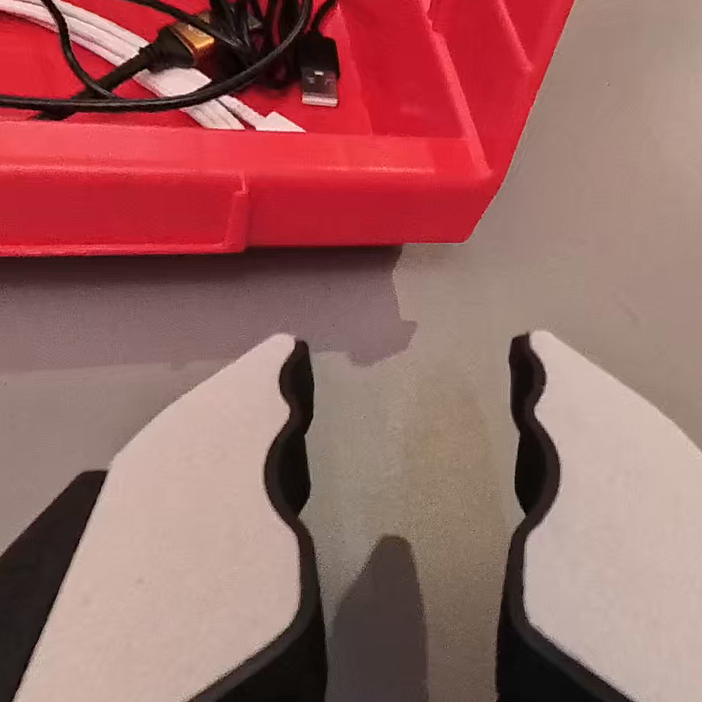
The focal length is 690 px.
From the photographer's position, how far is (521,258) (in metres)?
0.23

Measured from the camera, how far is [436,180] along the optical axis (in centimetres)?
17.2

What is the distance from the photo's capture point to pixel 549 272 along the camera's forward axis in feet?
0.76

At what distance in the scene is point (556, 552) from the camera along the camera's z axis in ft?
0.25

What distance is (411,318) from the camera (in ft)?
0.69

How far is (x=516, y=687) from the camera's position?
70 mm

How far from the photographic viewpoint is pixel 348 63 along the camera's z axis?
0.26 meters

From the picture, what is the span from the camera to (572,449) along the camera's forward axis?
9.2cm

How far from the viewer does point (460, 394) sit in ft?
0.66

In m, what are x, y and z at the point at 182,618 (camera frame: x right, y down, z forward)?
(-0.017, 0.028, 0.073)
